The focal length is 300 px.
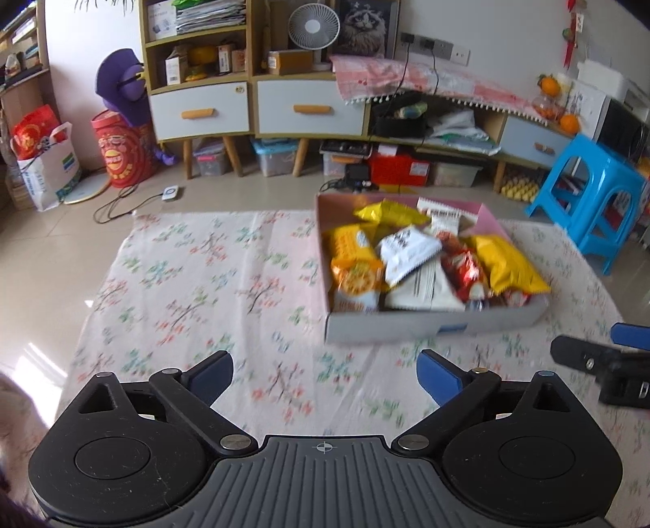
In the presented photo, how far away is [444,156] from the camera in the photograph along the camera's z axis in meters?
1.048

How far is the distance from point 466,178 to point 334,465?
1327 mm

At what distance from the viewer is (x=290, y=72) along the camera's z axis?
0.817 m

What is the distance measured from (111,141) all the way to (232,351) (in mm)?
1210

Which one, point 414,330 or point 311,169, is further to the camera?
point 311,169

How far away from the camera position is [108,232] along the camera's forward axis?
89.7 cm

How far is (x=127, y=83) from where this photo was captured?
763 millimetres

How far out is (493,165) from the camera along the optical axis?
114.8 centimetres

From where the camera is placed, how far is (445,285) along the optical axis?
278 millimetres

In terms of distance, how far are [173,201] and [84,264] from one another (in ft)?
1.344

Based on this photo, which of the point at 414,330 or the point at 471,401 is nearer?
the point at 471,401

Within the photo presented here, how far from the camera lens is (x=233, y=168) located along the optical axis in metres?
1.100

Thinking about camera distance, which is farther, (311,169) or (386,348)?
(311,169)

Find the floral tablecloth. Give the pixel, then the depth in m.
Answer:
[195,284], 0.334 m

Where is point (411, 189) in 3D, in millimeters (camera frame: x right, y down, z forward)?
(334, -358, 1120)

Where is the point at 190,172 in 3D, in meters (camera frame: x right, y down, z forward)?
(-0.553, -0.440, 1.093)

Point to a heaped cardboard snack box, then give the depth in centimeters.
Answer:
(431,323), 26.9 centimeters

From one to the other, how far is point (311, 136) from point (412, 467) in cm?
108.5

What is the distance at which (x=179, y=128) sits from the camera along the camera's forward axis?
2.961ft
